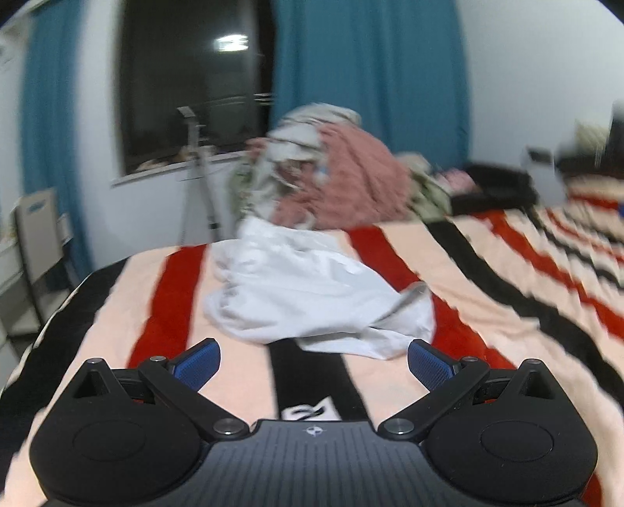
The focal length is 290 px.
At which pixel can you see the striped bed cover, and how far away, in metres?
(487, 273), 0.545 metres

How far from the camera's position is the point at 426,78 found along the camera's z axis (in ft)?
4.992

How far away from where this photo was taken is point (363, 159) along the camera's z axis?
116.8 cm

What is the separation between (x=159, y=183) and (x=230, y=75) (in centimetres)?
80.0

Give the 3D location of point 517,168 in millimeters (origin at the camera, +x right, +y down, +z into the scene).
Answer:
(1223, -618, 1373)

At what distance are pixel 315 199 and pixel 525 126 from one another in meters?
1.361

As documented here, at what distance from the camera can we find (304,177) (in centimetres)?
121.9

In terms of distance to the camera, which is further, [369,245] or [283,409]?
[369,245]

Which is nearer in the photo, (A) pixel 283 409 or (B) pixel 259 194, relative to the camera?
(A) pixel 283 409

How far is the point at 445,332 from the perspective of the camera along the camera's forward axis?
39.7 cm

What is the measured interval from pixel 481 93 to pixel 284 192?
156.5cm

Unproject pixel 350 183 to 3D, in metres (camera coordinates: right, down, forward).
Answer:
(0.142, -0.350, 1.131)

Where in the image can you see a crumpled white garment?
(312,297)

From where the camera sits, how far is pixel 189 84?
4.621 feet

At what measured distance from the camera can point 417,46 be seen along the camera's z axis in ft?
4.640

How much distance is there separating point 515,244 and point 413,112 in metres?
1.380

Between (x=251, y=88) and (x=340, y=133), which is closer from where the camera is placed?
(x=340, y=133)

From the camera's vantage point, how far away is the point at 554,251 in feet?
1.923

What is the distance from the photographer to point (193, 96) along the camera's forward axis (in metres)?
1.447
